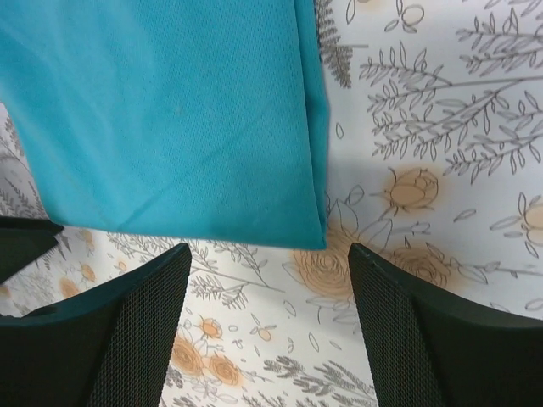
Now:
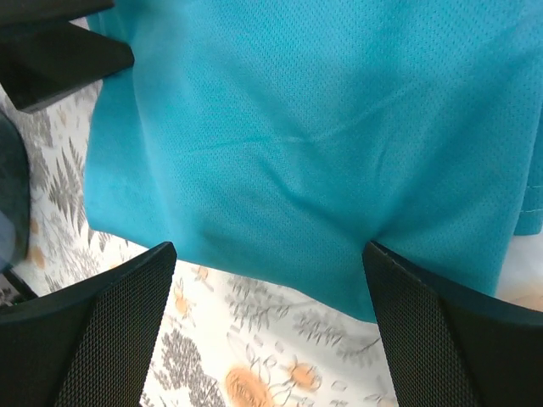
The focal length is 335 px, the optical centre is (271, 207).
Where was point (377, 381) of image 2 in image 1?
[251, 319]
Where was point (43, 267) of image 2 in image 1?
[11, 297]
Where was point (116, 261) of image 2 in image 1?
[62, 276]
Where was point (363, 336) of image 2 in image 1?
[232, 288]
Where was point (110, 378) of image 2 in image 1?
on the gripper
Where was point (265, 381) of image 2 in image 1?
[189, 342]
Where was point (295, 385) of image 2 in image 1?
[207, 338]
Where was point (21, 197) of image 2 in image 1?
out of view
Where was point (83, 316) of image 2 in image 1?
on the gripper
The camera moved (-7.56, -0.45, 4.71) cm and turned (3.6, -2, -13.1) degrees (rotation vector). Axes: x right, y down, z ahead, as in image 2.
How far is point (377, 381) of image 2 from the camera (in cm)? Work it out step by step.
Same point in image 1: (251, 319)
Lens distortion: small
Without the rotation = (251, 319) rotated by (-3.6, 2, 13.1) degrees = (235, 336)
Parallax in x = 235 − 377 = -142 px
Pixels from centre = 235 − 271 = -36 px
Depth = (focal length × move right − pixels from centre × move ahead) ÷ parallax = (335 × (-7.56) − (-36) × 4.71) ÷ (-142) = (-2532.6 − (-169.56)) ÷ (-142) = -2363.04 ÷ (-142) = 16.6 cm
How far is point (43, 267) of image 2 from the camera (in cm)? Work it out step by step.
Same point in image 1: (11, 297)
Lens distortion: small
Without the rotation = (11, 297) rotated by (-3.6, 2, 13.1) degrees = (10, 257)
Parallax in x = 10 − 43 = -33 px
Pixels from centre = 10 − 271 = -261 px
Depth = (focal length × move right − pixels from centre × move ahead) ÷ parallax = (335 × (-7.56) − (-261) × 4.71) ÷ (-33) = (-2532.6 − (-1229.31)) ÷ (-33) = -1303.29 ÷ (-33) = 39.5 cm
